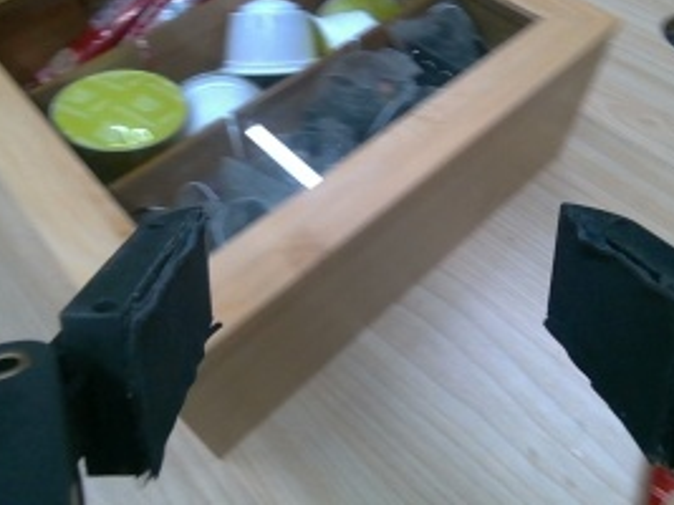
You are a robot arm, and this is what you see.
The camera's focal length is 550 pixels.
The estimated width of the lid located at (117, 112) is 5 cm.
The range from the camera to the lid located at (117, 112) is 23 cm.
